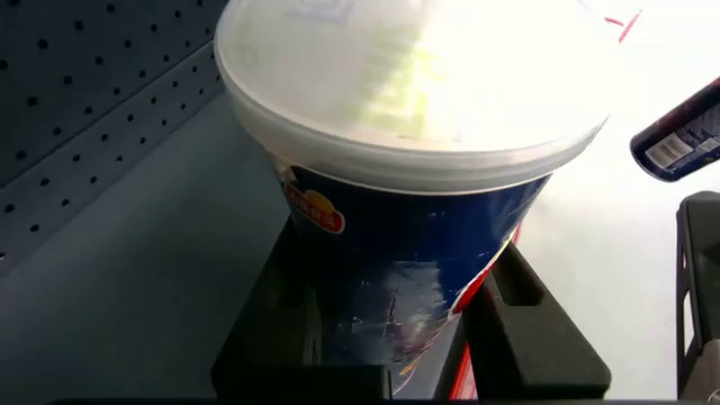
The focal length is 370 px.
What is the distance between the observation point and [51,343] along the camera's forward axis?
0.765ft

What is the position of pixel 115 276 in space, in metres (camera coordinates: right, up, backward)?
(-0.172, -0.047, -0.261)

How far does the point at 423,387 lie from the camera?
8.78 inches

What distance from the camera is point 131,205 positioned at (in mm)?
296

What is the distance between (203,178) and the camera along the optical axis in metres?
0.314

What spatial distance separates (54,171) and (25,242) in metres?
0.055

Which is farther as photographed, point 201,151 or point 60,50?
point 201,151

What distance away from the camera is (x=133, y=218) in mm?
289

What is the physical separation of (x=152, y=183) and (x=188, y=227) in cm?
5.8

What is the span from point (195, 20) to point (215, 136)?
97mm

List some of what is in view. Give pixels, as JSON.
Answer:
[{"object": "blue chips can", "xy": [405, 169]}]

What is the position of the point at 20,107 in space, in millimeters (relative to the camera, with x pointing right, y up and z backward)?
(-198, 60, -217)

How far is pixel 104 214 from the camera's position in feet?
0.951

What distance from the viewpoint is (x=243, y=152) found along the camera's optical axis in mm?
333

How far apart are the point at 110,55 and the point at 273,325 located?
10.57 inches

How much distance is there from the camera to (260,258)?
10.73 inches

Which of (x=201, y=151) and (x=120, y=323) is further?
(x=201, y=151)
